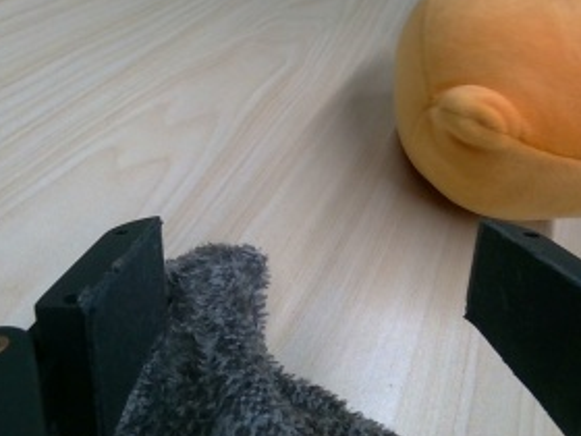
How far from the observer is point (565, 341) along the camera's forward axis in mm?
75

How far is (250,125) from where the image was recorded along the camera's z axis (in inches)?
8.99

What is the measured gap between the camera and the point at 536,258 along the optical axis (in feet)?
0.27

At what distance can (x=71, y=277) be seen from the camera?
0.07 meters

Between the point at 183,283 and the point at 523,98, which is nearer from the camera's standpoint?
the point at 183,283

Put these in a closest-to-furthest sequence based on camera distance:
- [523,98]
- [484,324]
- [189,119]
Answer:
1. [484,324]
2. [523,98]
3. [189,119]

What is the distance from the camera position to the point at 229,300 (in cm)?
12.8

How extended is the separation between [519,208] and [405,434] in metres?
0.10

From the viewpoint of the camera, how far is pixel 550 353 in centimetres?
7.9

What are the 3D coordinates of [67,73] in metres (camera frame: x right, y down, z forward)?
(-0.109, -0.071, 0.215)

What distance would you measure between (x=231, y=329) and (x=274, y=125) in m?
0.14

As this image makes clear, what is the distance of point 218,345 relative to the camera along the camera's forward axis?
113 mm

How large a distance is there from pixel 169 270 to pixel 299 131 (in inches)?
4.69

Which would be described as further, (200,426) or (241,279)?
(241,279)

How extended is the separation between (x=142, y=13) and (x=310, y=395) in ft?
0.77

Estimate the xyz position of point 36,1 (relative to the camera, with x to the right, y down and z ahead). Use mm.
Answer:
(-142, -121, 243)

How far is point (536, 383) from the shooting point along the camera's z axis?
83 millimetres

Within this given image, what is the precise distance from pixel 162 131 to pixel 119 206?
0.05m

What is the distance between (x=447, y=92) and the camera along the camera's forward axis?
0.587ft

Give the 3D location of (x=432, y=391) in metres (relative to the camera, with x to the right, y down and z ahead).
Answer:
(0.052, 0.064, 0.168)

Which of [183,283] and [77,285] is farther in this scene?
[183,283]

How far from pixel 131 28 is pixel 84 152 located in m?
0.10

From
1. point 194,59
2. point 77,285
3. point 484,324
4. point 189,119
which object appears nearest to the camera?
point 77,285
